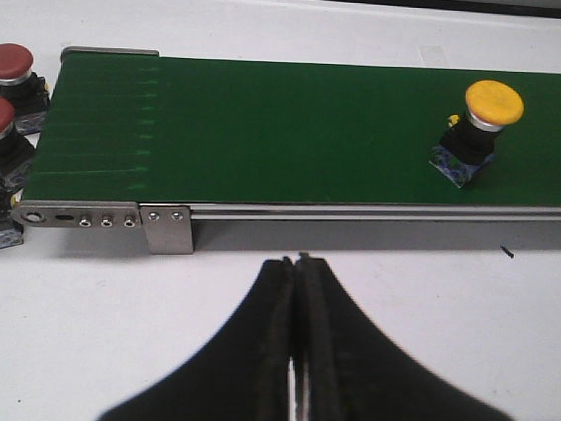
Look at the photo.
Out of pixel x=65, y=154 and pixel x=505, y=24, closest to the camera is pixel x=65, y=154.
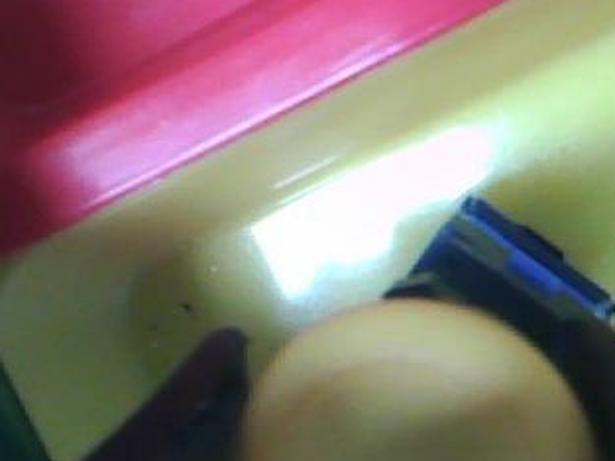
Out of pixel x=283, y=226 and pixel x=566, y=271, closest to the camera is pixel x=566, y=271.
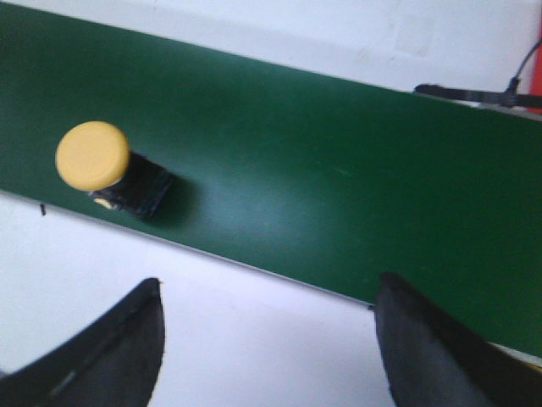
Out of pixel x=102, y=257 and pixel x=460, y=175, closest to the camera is pixel x=460, y=175.
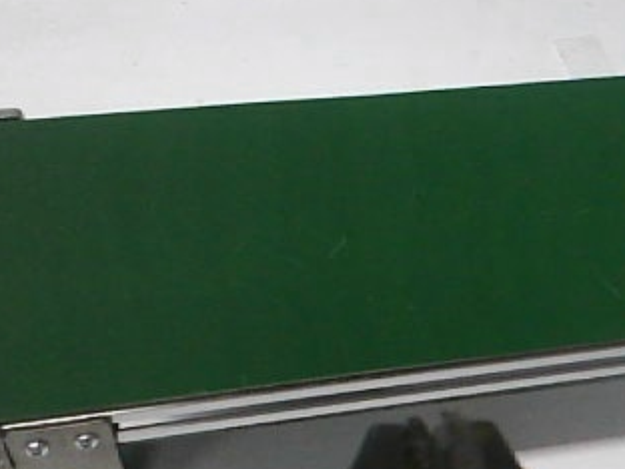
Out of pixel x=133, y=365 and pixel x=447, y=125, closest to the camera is pixel x=133, y=365.
